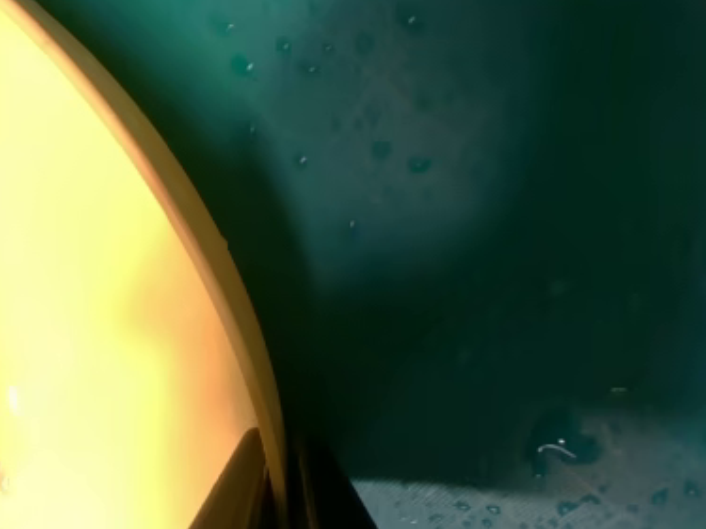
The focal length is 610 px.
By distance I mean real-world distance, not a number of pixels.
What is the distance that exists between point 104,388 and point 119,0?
0.064 metres

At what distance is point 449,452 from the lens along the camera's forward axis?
0.098 meters

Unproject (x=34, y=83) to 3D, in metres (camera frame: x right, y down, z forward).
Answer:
(-0.049, -0.028, 0.088)

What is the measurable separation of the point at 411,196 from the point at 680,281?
3.5cm

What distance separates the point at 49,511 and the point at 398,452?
0.071m

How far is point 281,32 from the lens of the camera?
0.081 metres

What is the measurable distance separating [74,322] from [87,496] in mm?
36

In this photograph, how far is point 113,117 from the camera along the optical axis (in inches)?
3.32

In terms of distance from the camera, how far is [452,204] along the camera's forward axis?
84mm

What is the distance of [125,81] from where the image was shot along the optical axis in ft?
0.287

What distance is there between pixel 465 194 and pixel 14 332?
0.082 m

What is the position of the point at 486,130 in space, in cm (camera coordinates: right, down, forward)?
(1.7, -1.7, 8.0)

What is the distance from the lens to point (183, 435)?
0.102 metres

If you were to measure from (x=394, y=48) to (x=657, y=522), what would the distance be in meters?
0.077

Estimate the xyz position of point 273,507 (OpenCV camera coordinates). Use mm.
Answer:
(-11, 32, 81)

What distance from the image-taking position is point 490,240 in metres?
0.085

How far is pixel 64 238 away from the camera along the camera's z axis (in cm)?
9.6

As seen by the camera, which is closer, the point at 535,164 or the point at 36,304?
the point at 535,164

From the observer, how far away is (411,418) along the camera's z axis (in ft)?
0.319

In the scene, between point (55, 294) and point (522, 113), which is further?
point (55, 294)
